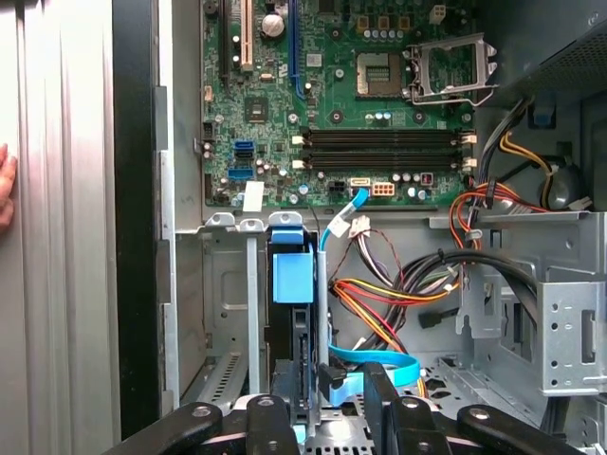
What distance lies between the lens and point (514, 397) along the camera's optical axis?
0.925 ft

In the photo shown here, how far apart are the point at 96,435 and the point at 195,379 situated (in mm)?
155

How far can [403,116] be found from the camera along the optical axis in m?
0.339

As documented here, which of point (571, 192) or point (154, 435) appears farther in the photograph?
point (571, 192)

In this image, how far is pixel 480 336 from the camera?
0.985ft

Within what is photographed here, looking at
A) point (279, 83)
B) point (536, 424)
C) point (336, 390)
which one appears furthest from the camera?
point (279, 83)

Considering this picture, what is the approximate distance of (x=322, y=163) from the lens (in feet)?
1.090

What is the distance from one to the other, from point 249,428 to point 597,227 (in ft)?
0.691

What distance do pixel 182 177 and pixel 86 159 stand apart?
0.440ft

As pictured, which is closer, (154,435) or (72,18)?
(154,435)

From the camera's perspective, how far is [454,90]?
0.322m

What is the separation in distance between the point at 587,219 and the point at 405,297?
4.87 inches

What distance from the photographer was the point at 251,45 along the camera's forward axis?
1.059ft

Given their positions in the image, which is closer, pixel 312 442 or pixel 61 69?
pixel 312 442

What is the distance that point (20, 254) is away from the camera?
0.351 m

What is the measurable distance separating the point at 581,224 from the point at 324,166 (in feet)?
0.630

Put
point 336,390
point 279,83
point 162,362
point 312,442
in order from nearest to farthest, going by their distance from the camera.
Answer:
point 336,390, point 162,362, point 312,442, point 279,83

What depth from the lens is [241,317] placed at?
35.3cm

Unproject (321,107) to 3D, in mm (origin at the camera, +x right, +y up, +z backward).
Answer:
(17, 113, -338)

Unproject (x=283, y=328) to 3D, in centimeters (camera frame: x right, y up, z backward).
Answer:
(-1.1, -5.2, -20.3)

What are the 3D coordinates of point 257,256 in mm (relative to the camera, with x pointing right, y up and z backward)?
(-25, -13, -205)

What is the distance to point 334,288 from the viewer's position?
1.031 ft

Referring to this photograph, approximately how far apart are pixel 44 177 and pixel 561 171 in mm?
488
